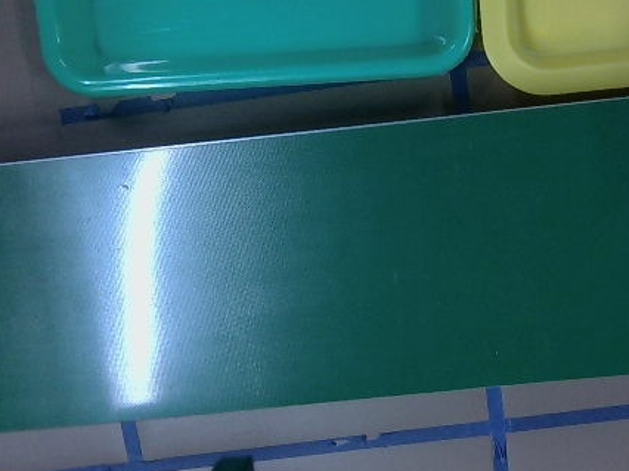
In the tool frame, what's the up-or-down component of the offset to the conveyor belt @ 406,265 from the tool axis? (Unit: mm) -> 11 mm up
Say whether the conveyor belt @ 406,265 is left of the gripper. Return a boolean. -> True
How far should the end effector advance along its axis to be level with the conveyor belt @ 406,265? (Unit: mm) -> 212 mm
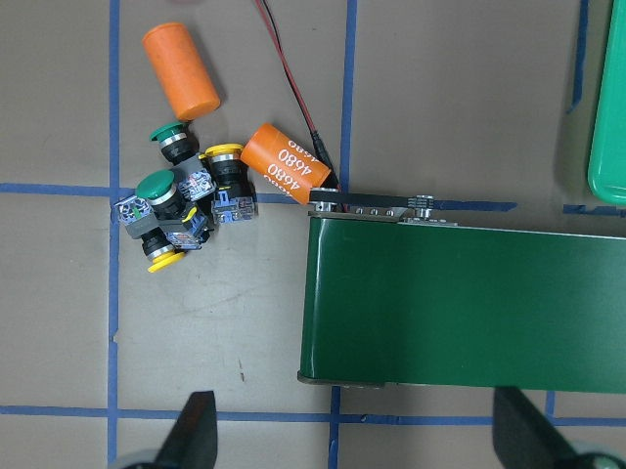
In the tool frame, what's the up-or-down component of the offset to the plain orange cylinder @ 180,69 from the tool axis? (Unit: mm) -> 182 mm up
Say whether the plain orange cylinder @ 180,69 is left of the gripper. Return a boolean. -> True
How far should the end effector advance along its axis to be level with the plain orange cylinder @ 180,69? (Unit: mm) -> 283 mm
